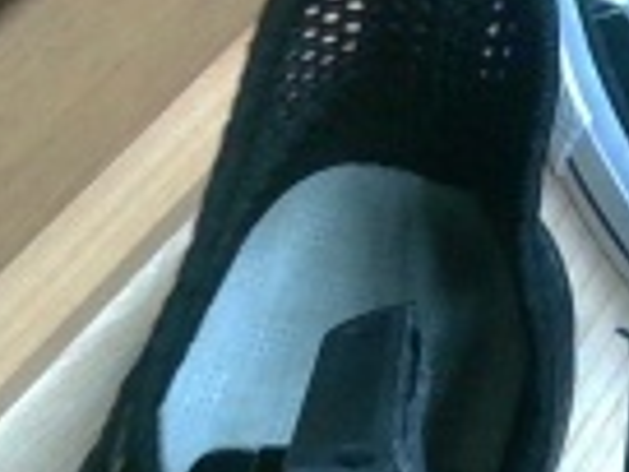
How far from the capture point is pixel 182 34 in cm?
28.0

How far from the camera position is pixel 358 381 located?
0.09 metres

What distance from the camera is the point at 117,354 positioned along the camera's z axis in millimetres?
243

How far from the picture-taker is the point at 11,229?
10.00 inches

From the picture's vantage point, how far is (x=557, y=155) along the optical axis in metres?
0.25

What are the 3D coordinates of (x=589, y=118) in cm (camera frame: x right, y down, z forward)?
(6.5, -2.8, 23.4)

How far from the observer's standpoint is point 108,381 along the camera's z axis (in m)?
0.24

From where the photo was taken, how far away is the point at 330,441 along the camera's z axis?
0.08 metres

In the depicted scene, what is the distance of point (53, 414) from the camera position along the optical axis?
9.34 inches

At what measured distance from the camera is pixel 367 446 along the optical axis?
0.08m
